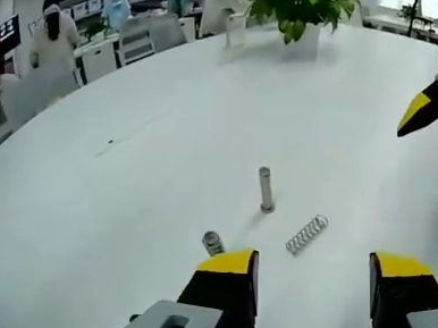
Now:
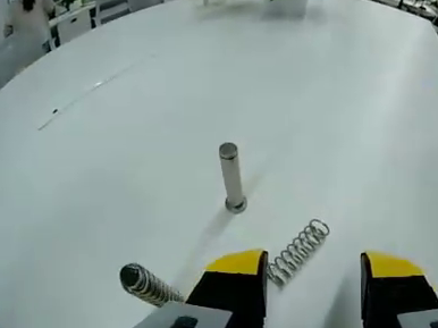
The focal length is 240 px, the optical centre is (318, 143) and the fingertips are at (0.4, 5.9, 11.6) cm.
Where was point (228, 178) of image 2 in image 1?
[264, 189]
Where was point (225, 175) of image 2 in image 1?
[262, 187]
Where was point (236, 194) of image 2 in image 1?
[267, 200]
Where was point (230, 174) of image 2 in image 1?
[265, 186]
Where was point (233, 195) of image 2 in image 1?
[265, 201]
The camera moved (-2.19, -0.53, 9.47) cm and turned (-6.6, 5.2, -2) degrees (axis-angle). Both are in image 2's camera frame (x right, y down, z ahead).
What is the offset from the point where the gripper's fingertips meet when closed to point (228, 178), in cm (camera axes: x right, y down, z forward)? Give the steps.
In image 1: (264, 189)
Lens distortion: small
Without the rotation = (264, 189) rotated by (6.6, -5.2, 2) degrees = (240, 159)
Parallax in y = 159 - 178 = -19 px
Pixels from centre = 159 - 143 = 16 px
Depth = (focal length * move down - pixels from centre * move ahead) / parallax = (240 * (-0.53) - 16 * 9.47) / (-19) = (-127.2 - 151.52) / (-19) = -278.72 / (-19) = 14.7 cm
Right of the camera: about -5.8 cm
Down from the camera: about 2.3 cm
Offset = (right, down, depth) - fingertips = (-5.8, 2.3, 14.7) - (0.4, 5.9, 11.6) = (-6.2, -3.6, 3.1) cm
Between the fingers? no
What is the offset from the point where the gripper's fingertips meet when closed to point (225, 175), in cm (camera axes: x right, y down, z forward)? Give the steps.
In image 1: (262, 187)
Lens distortion: small
Without the rotation = (262, 187) rotated by (6.6, -5.2, 2) degrees = (238, 157)
Parallax in y = 157 - 175 = -18 px
Pixels from centre = 157 - 143 = 14 px
Depth = (focal length * move down - pixels from centre * move ahead) / parallax = (240 * (-0.53) - 14 * 9.47) / (-18) = (-127.2 - 132.58) / (-18) = -259.78 / (-18) = 14.4 cm
Right of the camera: about -5.9 cm
Down from the camera: about 2.0 cm
Offset = (right, down, depth) - fingertips = (-5.9, 2.0, 14.4) - (0.4, 5.9, 11.6) = (-6.3, -3.9, 2.8) cm
Between the fingers? no
